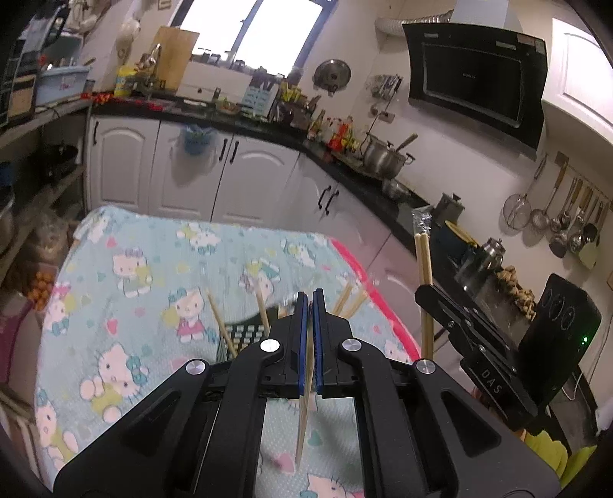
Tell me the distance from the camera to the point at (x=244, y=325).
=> approx. 27.2 cm
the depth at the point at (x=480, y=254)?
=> approx. 73.0 cm
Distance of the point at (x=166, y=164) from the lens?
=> approx. 105.3 cm
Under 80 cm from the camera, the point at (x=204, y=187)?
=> no
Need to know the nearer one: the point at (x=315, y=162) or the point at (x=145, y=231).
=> the point at (x=145, y=231)
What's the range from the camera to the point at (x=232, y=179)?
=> approx. 127.6 cm
